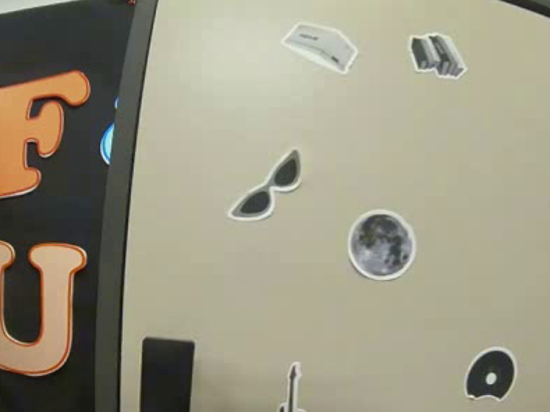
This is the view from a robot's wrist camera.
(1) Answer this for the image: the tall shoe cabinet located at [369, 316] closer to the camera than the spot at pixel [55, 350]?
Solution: Yep.
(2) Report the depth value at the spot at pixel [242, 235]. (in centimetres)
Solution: 28.0 centimetres.
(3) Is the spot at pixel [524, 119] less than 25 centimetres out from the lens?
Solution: Nope.
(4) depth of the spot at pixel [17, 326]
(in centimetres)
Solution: 73.2 centimetres.
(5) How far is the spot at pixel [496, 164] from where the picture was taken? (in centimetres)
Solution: 30.3 centimetres.
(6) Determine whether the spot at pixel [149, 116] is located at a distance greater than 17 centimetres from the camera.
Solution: Yep.
